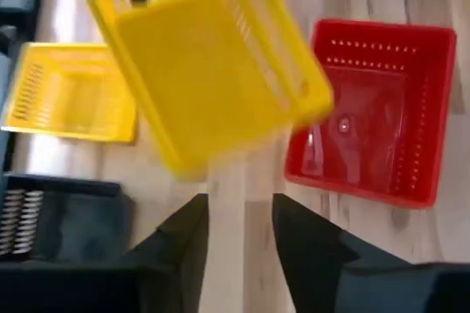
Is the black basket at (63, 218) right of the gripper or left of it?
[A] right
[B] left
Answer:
B
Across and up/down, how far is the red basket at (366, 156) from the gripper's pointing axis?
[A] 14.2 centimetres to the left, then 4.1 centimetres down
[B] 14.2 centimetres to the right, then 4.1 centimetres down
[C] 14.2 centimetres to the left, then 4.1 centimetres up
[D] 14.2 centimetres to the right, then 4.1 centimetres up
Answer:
B
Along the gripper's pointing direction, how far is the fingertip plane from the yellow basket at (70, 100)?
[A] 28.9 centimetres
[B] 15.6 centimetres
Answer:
A
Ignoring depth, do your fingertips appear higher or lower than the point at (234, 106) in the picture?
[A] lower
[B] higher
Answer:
A
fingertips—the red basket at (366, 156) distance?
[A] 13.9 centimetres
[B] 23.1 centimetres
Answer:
B
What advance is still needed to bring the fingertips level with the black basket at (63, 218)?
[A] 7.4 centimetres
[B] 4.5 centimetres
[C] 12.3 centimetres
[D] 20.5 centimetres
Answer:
D
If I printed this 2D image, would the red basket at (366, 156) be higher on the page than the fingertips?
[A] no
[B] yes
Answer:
B
